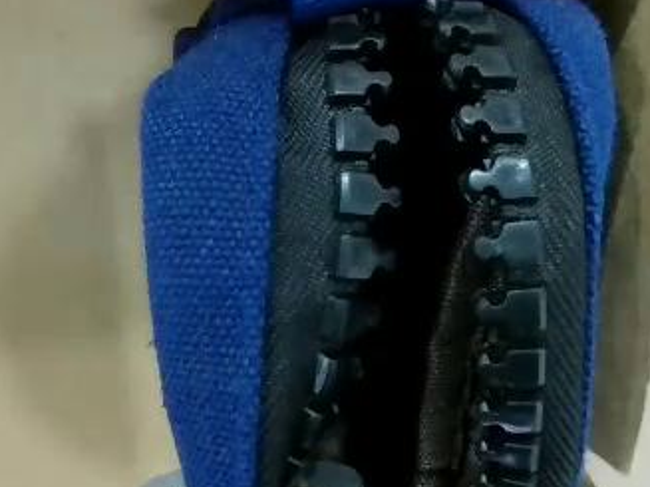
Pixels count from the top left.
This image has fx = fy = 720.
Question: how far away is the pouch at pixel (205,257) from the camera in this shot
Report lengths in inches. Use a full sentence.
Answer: The distance between the lens and the pouch at pixel (205,257) is 3in.

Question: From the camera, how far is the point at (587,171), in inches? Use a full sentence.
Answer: The distance from the camera to the point at (587,171) is 4in.

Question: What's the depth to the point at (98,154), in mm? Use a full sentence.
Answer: The point at (98,154) lies at roughly 183mm from the camera.

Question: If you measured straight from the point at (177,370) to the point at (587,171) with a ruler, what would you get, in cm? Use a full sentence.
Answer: The distance from the point at (177,370) to the point at (587,171) is 6cm.

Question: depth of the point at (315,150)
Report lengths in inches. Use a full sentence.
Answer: The point at (315,150) is at a depth of 4in.

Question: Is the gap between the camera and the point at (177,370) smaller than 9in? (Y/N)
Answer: Y

